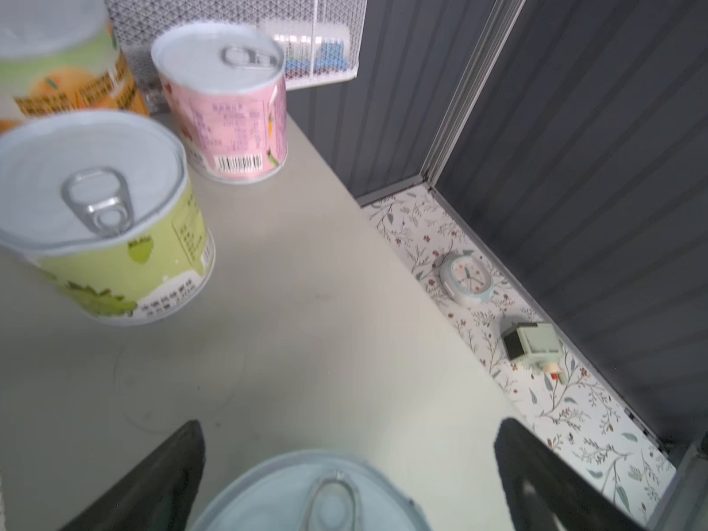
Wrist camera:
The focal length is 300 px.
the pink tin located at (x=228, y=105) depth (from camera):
17 centimetres
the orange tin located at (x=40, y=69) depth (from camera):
13 centimetres
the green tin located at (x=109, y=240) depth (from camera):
11 centimetres
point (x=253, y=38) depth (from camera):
19 centimetres
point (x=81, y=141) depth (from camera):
13 centimetres
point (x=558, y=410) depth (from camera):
54 centimetres
